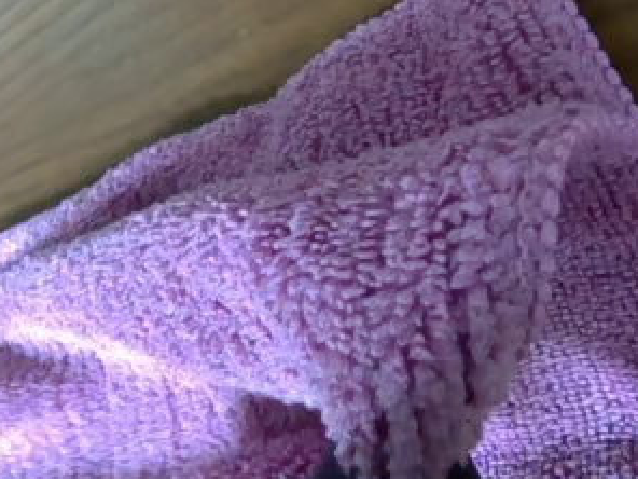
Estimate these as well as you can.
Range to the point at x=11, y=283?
0.192 metres.
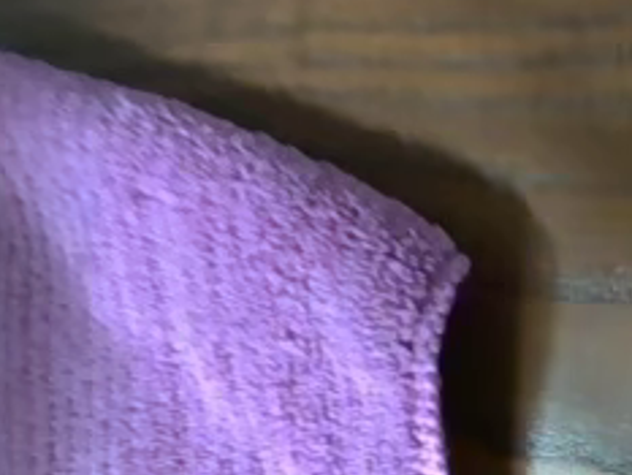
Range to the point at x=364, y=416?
0.153 metres.
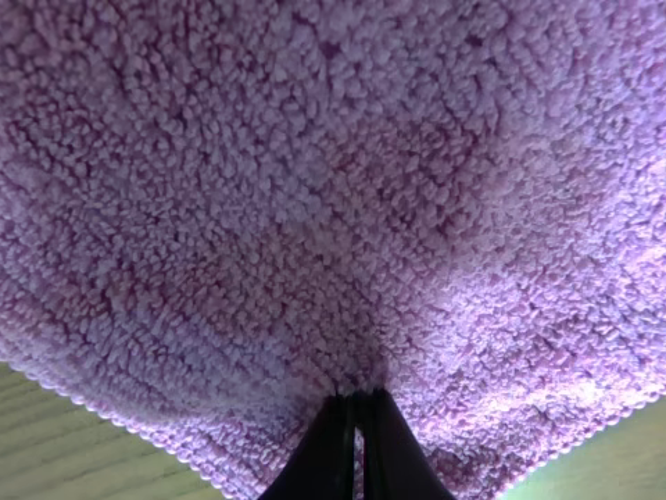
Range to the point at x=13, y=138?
0.061 metres.
